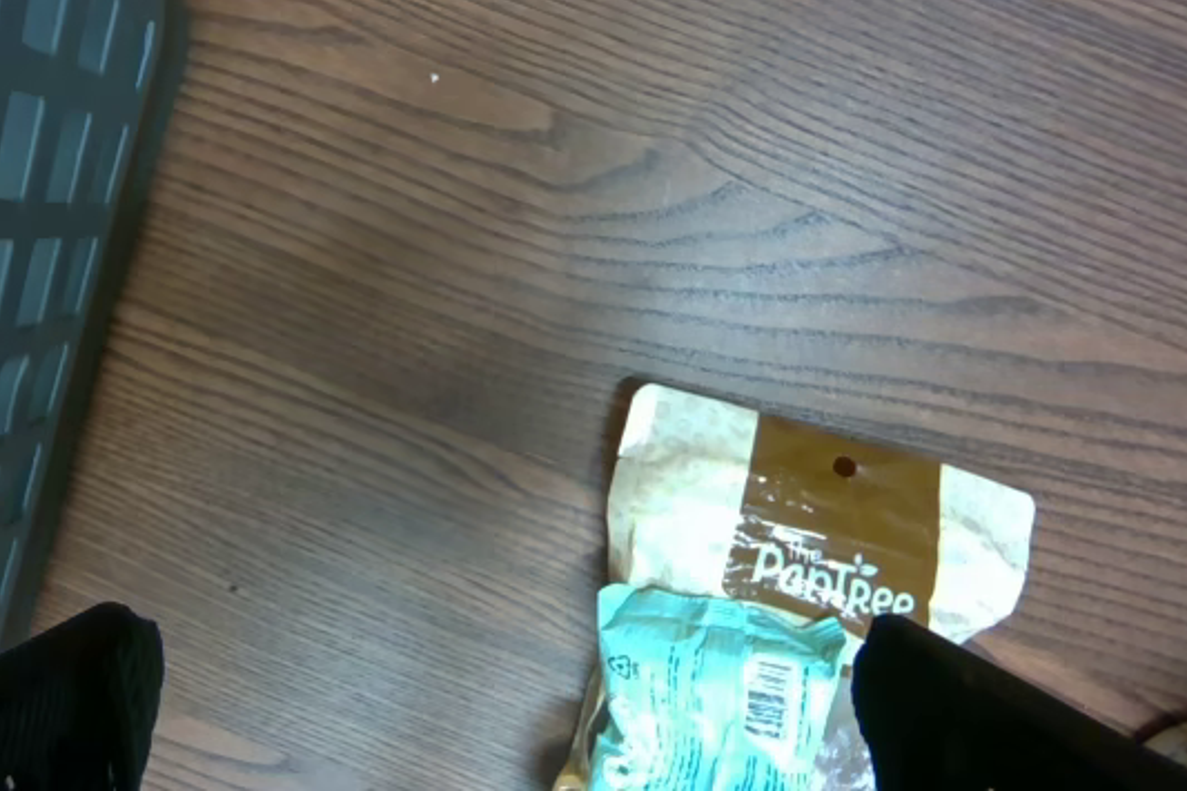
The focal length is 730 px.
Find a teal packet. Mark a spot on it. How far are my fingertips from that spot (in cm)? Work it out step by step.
Where the fingertips would meet: pixel (490, 648), depth ≈ 9.5 cm
Teal packet: pixel (720, 676), depth ≈ 23.6 cm
Forward = object depth - fingertip depth = 23.6 - 9.5 = 14.1 cm
Right of the fingertips ≈ 7.4 cm
Down from the fingertips ≈ 5.9 cm
Straight-line distance = √(forward² + right² + down²) = √(14.1² + 7.4² + 5.9²) = 17.0 cm
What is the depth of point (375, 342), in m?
0.27
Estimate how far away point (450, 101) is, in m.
0.26
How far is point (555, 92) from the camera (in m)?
0.25
